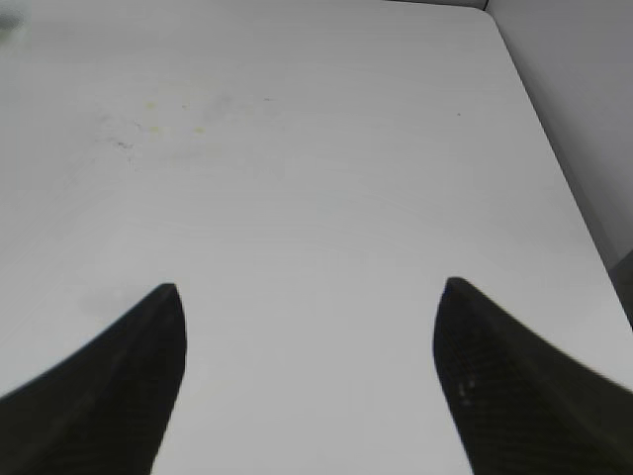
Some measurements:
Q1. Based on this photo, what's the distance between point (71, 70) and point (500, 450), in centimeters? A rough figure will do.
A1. 52

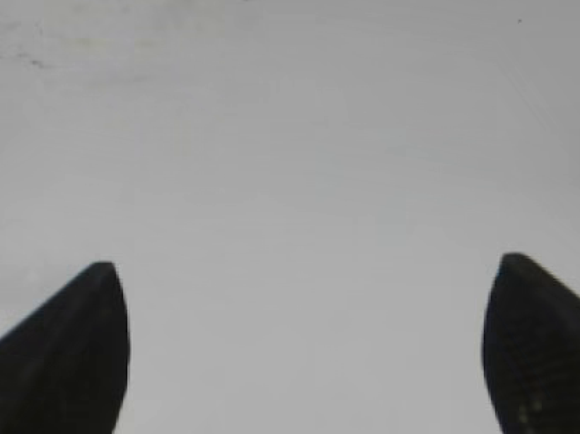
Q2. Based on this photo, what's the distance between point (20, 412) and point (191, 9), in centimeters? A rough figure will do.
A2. 42

